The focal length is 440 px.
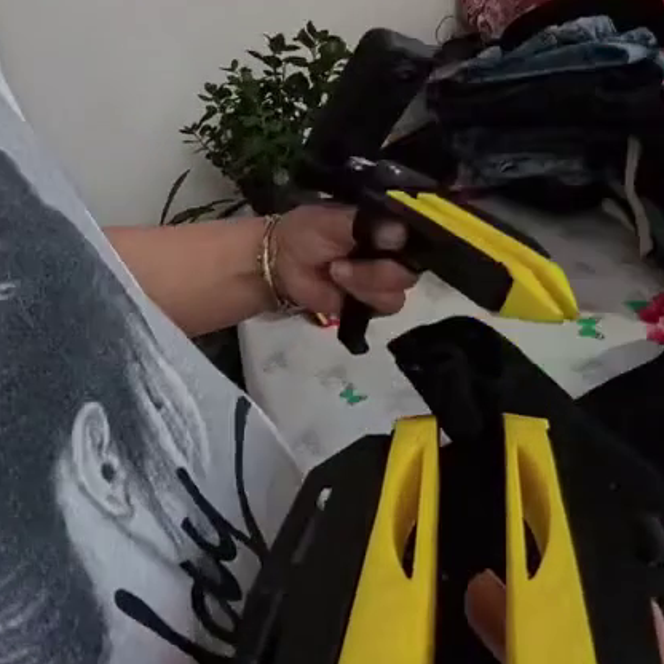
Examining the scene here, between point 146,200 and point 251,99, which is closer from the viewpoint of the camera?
point 251,99

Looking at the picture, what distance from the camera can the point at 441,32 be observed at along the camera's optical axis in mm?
1583

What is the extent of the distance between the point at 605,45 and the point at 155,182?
1486 millimetres

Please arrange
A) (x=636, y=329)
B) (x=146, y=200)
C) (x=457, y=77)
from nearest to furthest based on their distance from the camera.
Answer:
(x=636, y=329) → (x=457, y=77) → (x=146, y=200)

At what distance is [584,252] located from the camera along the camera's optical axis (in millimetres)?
807

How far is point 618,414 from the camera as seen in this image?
0.445m

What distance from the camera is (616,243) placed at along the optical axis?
802 millimetres

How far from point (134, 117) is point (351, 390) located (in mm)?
1421

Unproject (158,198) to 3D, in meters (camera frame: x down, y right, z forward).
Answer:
(-0.511, -0.660, 1.653)

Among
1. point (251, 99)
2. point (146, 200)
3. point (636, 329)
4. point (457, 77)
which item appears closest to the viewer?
point (636, 329)

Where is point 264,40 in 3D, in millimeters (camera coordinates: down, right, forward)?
(-921, -255, 1304)

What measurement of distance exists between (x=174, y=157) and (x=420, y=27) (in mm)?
1041

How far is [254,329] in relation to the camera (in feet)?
3.162

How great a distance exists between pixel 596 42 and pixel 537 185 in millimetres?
357

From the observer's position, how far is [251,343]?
0.927 meters

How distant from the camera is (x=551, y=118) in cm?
82.3

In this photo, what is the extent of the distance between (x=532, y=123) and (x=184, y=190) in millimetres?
1232

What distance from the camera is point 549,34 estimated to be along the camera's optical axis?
0.736 metres

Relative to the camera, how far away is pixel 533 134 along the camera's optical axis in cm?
88.2

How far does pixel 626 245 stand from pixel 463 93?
488mm

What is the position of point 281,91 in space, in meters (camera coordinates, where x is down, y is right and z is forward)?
(-0.695, -0.171, 1.243)

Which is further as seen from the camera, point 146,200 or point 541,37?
point 146,200

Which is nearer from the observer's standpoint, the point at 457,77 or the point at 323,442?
the point at 323,442
